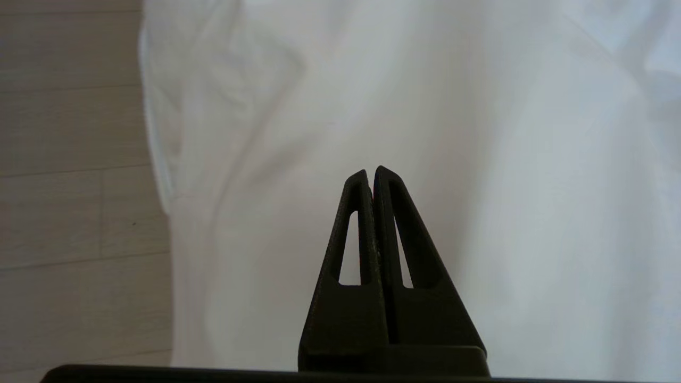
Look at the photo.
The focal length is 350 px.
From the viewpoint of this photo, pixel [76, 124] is 758 mm away.
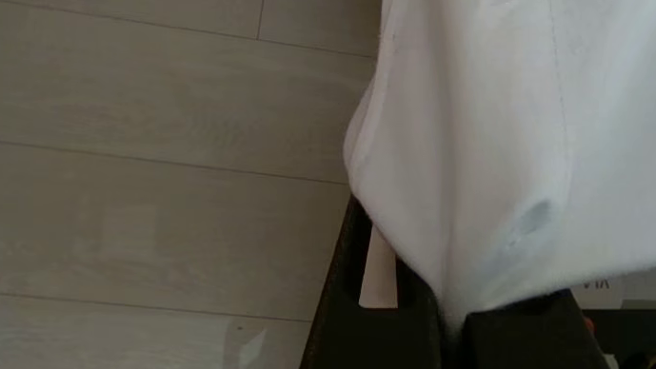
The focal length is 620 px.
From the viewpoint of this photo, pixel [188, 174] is 893 mm away.
